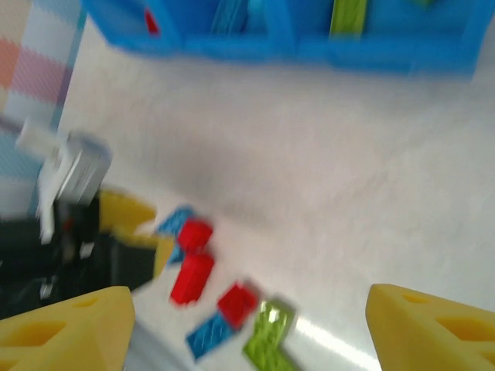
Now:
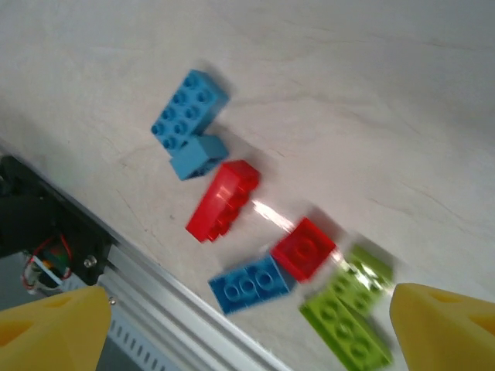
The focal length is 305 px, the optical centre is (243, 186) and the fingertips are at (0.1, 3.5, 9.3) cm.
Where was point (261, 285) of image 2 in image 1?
[216, 334]
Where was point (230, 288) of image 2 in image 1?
[198, 340]
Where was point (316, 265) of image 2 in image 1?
[242, 313]
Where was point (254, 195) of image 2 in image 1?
[212, 274]
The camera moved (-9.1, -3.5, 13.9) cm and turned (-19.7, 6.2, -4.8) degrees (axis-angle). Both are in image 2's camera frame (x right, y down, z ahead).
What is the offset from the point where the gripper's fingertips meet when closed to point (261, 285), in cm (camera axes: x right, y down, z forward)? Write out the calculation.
In image 1: (216, 334)
Lens distortion: small
Corrected for the turn = (216, 334) rotated by (19.7, -6.2, 4.8) degrees = (179, 217)
Shift in x = 179 - 261 = -82 px
Pixels from centre = 179 - 243 = -64 px
Depth = (focal length * move right - pixels from centre * move ahead) / shift = (305 * (-9.1) - (-64) * 13.9) / (-82) = (-2775.5 - (-889.6)) / (-82) = -1885.9 / (-82) = 23.0 cm
Right of the camera = (x - centre x) * depth / focal length = (261 - 243) * 23.0 / 305 = 1.4 cm
Down from the camera = (y - centre y) * depth / focal length = (285 - 186) * 23.0 / 305 = 7.5 cm
From the fingertips = (right, down, depth) - fingertips = (1.4, 7.5, 23.0) - (0.1, 3.5, 9.3) = (1.3, 4.0, 13.7) cm
Between the fingers? no
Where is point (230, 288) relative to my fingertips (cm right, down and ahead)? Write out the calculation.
In image 1: (198, 340)
Lens distortion: small
Corrected for the turn = (198, 340) rotated by (19.7, -6.2, 4.8) degrees = (162, 221)
Shift in x = 162 - 230 = -68 px
Pixels from centre = 162 - 243 = -81 px
Depth = (focal length * move right - pixels from centre * move ahead) / shift = (305 * (-9.1) - (-81) * 13.9) / (-68) = (-2775.5 - (-1125.9)) / (-68) = -1649.6 / (-68) = 24.3 cm
Right of the camera = (x - centre x) * depth / focal length = (230 - 243) * 24.3 / 305 = -1.0 cm
Down from the camera = (y - centre y) * depth / focal length = (288 - 186) * 24.3 / 305 = 8.1 cm
From the fingertips = (right, down, depth) - fingertips = (-1.0, 8.1, 24.3) - (0.1, 3.5, 9.3) = (-1.1, 4.6, 15.0) cm
Between the fingers? no
